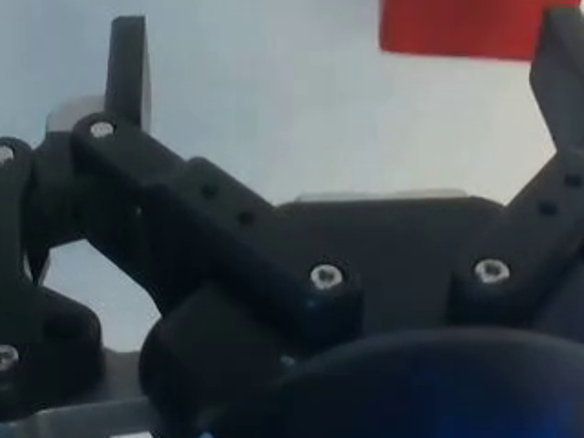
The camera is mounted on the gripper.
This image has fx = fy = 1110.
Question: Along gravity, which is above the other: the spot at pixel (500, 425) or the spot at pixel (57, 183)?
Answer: The spot at pixel (500, 425) is higher.

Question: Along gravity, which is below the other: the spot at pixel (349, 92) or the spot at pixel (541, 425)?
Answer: The spot at pixel (349, 92) is lower.

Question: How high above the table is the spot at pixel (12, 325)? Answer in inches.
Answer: Its height is 7.9 in.

